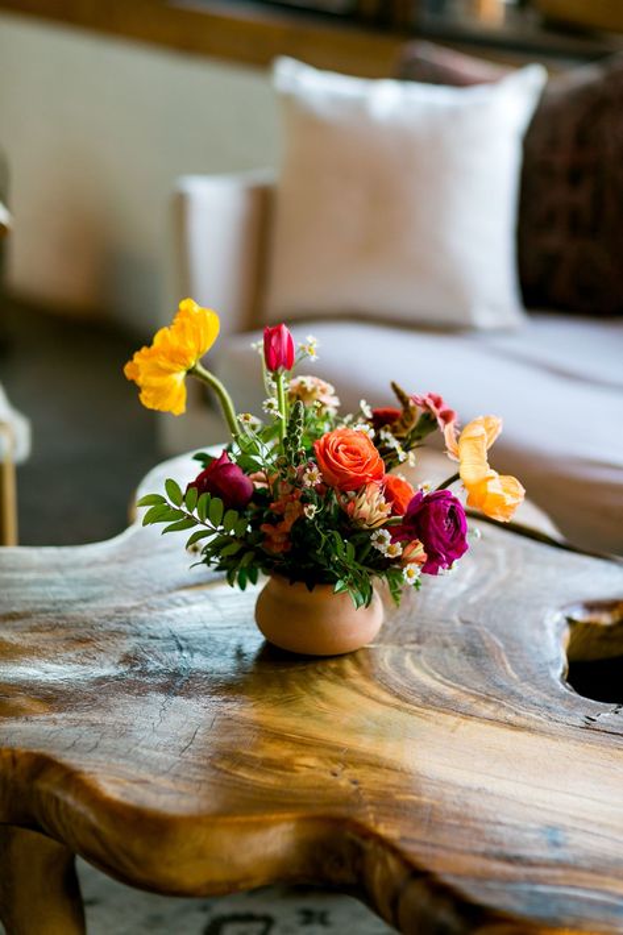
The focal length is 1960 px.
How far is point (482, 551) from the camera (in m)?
2.027
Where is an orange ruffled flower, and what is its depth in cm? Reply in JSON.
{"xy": [173, 357], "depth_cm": 169.6}
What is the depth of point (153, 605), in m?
1.836
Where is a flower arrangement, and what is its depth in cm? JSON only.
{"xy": [315, 473], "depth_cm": 167.6}
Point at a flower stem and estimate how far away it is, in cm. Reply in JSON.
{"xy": [219, 395], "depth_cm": 176.9}
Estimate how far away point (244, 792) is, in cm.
155.6
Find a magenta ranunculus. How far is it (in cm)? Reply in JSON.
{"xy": [435, 528], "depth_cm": 163.6}
